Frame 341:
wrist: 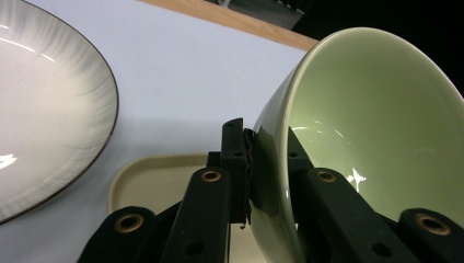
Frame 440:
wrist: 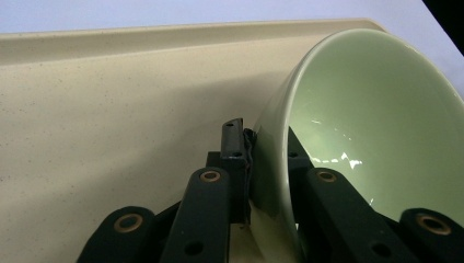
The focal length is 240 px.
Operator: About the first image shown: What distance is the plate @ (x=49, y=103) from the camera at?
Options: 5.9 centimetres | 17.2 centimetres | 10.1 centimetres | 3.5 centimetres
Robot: 17.2 centimetres
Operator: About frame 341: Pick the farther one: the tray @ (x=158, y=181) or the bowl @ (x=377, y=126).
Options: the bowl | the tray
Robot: the tray
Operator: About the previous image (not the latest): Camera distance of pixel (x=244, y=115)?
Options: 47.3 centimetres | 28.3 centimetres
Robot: 28.3 centimetres
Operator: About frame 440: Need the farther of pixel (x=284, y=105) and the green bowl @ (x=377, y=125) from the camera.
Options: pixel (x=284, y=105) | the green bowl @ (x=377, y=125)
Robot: the green bowl @ (x=377, y=125)
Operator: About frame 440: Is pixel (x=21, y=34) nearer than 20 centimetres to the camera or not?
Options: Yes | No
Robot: Yes
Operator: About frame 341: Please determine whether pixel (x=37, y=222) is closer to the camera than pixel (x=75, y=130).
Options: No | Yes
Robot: Yes
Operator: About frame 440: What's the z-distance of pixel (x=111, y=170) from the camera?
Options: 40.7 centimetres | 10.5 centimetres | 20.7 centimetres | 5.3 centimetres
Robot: 10.5 centimetres
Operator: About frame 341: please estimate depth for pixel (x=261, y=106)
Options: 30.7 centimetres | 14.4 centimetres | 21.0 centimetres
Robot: 30.7 centimetres
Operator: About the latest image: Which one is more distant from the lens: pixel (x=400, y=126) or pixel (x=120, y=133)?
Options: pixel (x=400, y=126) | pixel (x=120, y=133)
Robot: pixel (x=400, y=126)
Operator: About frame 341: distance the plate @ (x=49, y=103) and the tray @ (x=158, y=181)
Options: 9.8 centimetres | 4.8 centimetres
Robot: 9.8 centimetres
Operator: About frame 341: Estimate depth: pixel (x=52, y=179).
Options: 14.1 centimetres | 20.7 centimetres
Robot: 14.1 centimetres
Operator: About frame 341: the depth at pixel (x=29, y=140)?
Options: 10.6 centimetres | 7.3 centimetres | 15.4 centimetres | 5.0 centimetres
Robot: 15.4 centimetres
